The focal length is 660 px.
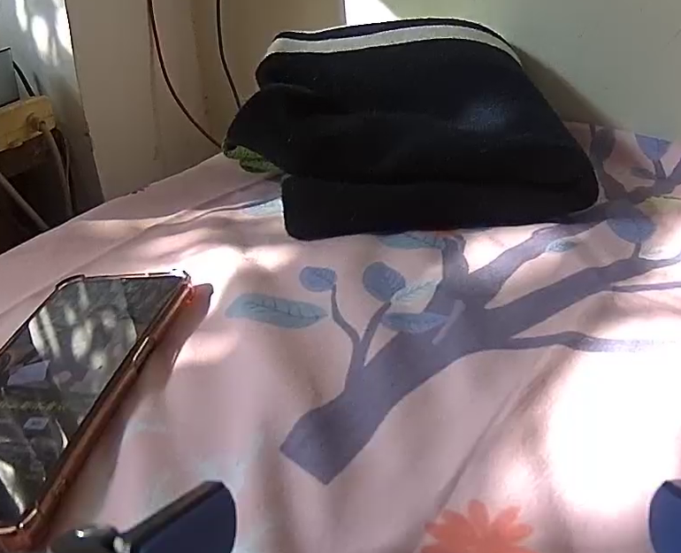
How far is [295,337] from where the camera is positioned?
25.6cm

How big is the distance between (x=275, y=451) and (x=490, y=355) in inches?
3.32

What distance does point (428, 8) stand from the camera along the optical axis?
490mm

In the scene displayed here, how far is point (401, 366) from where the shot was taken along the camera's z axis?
0.232 metres

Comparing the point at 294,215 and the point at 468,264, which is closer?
the point at 468,264

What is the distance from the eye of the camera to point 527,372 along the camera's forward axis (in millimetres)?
218

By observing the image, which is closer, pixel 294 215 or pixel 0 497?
pixel 0 497

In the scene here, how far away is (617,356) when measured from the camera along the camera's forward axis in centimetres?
21.9

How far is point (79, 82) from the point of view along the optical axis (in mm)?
560

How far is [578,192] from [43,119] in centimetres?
46.1

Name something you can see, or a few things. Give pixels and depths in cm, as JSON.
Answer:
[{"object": "pink floral bedsheet", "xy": [612, 364], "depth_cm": 21.7}, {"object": "rose-gold case", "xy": [46, 399], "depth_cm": 22.6}]

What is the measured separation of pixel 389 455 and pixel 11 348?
177mm

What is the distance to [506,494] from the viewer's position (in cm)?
17.2

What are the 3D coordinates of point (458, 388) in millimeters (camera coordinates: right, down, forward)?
(39, 37, 216)

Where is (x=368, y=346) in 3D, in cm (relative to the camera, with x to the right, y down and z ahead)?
(1.0, 2.6, 24.5)

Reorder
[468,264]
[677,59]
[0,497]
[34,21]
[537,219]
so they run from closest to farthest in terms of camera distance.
[0,497] < [468,264] < [537,219] < [677,59] < [34,21]

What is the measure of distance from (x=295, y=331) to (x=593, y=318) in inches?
4.62

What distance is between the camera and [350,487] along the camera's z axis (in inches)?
7.19
